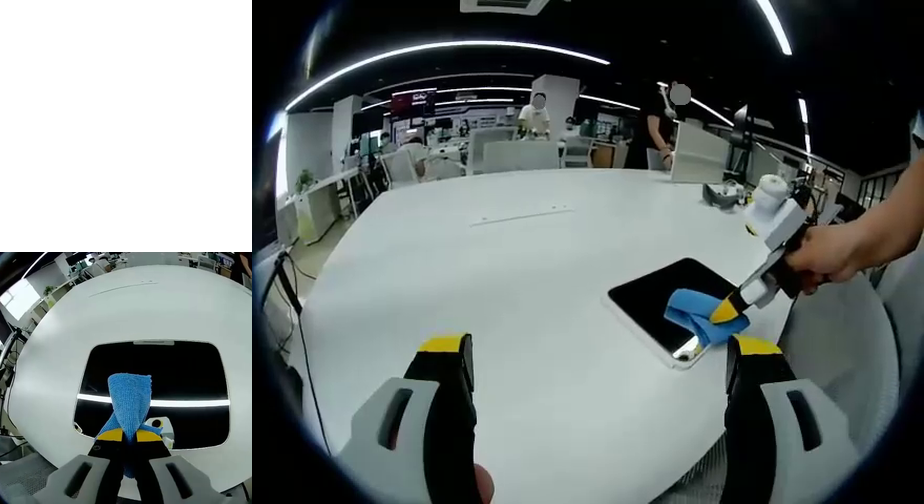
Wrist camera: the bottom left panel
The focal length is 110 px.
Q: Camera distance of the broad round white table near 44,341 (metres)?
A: approximately 0.300 m
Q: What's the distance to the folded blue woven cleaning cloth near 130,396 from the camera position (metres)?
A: approximately 0.106 m
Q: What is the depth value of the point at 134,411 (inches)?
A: approximately 3.9 in
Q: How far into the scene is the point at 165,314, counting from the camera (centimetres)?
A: approximately 19.4 cm
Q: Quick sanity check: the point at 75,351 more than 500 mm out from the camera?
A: no
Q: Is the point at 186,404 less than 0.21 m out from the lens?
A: yes
